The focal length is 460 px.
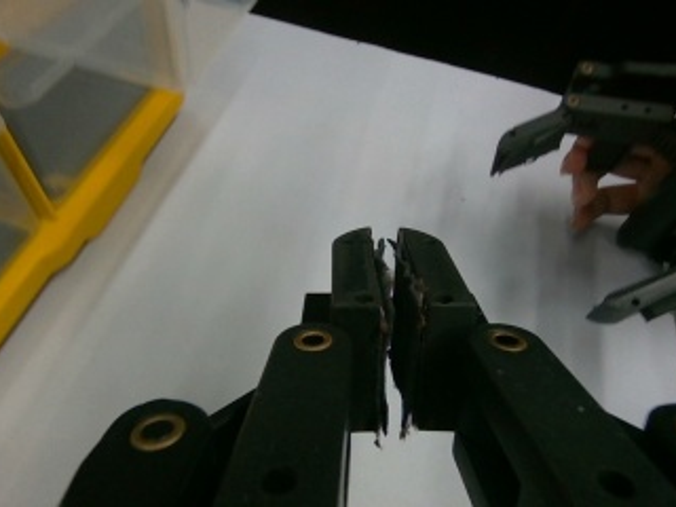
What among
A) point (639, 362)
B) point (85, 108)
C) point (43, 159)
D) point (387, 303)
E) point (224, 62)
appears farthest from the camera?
point (224, 62)

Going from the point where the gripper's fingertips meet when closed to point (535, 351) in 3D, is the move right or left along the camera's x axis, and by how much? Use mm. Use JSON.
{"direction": "right", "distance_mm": 20}

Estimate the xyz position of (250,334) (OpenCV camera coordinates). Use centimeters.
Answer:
(-4.6, 4.3, 24.0)

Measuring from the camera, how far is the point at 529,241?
11.97 inches

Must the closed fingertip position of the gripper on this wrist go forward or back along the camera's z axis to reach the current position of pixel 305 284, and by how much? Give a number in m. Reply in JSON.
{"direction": "forward", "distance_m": 0.151}

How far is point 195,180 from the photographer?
0.29 m

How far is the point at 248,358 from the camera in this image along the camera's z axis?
233mm

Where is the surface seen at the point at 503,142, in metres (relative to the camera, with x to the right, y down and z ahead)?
(0.081, -0.054, 0.222)

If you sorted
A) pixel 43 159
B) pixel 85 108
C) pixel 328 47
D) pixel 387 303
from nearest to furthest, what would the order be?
pixel 387 303
pixel 43 159
pixel 85 108
pixel 328 47

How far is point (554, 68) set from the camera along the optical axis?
113.9 cm

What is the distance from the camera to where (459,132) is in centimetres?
35.7

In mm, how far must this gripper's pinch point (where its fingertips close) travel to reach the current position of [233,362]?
145

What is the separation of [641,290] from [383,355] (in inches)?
6.00

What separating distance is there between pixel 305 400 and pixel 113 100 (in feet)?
0.83

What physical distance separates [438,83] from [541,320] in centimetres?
22.1

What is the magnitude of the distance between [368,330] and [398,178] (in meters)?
0.25

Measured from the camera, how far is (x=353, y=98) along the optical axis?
0.36 meters

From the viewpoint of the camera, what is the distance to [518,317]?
0.887 feet

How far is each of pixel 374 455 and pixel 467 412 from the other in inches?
6.08

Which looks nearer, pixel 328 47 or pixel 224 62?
pixel 224 62

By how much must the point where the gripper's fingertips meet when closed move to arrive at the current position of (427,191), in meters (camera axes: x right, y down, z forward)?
(0.052, -0.045, 0.206)

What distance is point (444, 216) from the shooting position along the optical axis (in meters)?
0.31

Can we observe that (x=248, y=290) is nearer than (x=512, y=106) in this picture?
Yes

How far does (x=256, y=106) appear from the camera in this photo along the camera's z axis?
340 mm

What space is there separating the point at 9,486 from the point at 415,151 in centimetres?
29.8

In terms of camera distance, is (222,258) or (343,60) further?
(343,60)

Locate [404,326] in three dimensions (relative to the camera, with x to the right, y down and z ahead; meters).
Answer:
(0.013, 0.014, 0.090)
